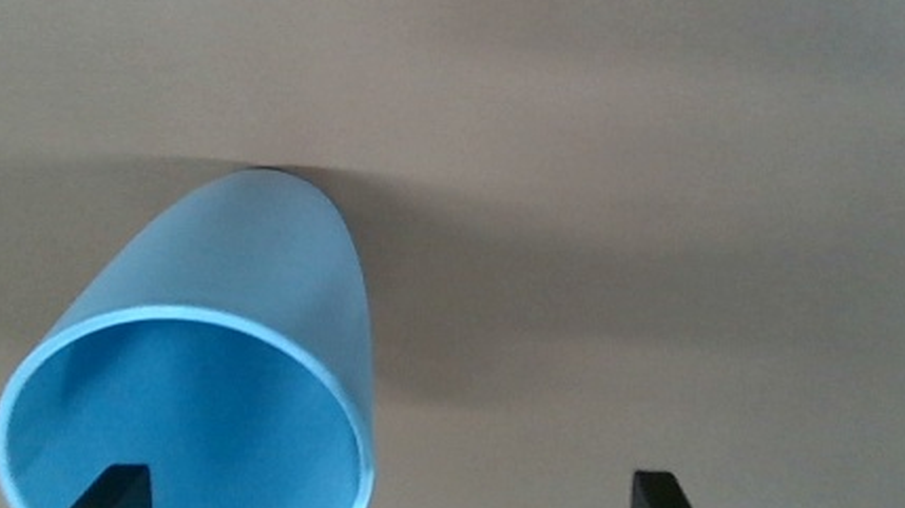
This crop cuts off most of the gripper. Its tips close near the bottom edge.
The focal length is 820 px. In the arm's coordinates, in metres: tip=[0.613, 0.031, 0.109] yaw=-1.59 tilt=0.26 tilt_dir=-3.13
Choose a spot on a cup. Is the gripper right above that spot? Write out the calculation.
Cup: pixel (226, 357)
Going straight down, the gripper lands at: (412, 248)
Error right in the image ≈ -0.057 m
Error up in the image ≈ -0.023 m
Image right, in the arm's axes = (cos(yaw), sin(yaw)) = (cos(-1.59), sin(-1.59)) = (-0.019, -1.000)
Image up, in the arm's axes = (-sin(yaw), cos(yaw)) = (1.000, -0.019)
Move = error right * image right + error up * image up = -0.057 * (-0.019, -1.000) + (-0.023) * (1.000, -0.019) = (-0.022, 0.057) m
Goal = tip + move = (0.613, 0.031) + (-0.022, 0.057) = (0.591, 0.088) m
Length of the move = sqrt((-0.022)^2 + 0.057^2) = 0.061 m
Lined up (within 0.02 m)? 0.061 >= 0.02, so no
